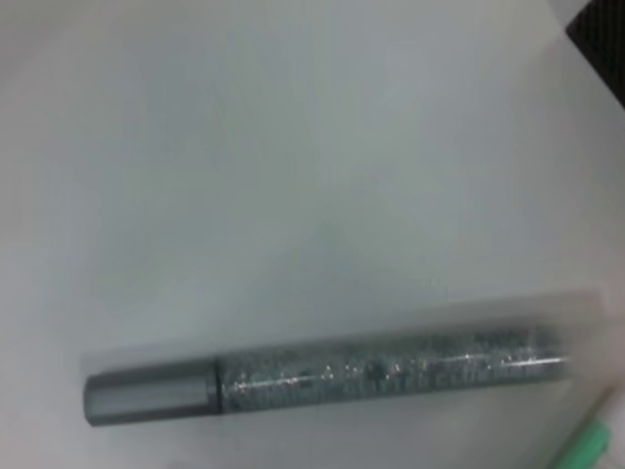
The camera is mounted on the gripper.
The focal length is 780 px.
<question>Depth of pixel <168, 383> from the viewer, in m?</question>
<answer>0.188</answer>
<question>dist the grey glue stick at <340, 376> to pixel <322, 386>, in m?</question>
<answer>0.005</answer>
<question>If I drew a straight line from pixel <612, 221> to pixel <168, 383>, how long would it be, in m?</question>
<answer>0.117</answer>
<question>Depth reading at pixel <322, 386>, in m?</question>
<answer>0.187</answer>
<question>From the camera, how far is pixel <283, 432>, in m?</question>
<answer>0.195</answer>
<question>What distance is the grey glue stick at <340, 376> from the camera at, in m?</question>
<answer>0.187</answer>
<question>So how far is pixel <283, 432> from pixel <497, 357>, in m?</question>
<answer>0.056</answer>
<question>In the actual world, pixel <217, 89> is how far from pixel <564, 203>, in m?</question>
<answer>0.093</answer>
